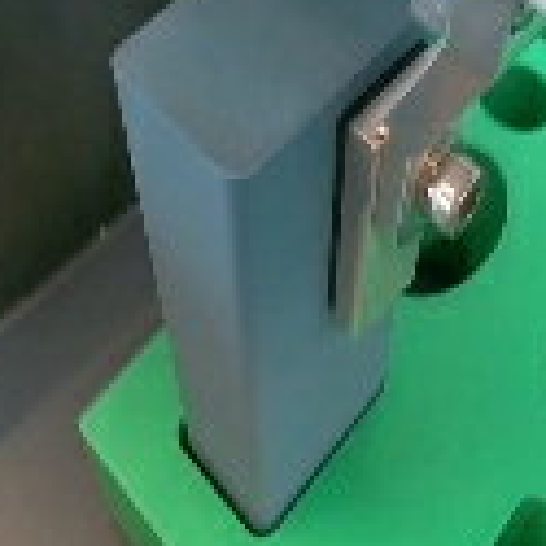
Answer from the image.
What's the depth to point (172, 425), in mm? Estimated at 183 millimeters.
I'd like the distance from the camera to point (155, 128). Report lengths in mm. About 111 millimeters from the camera.
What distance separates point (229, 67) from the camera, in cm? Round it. 11 centimeters from the camera.
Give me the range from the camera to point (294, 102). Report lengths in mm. 107 millimeters from the camera.
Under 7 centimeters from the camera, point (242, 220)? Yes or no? No
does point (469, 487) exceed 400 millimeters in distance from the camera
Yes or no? No
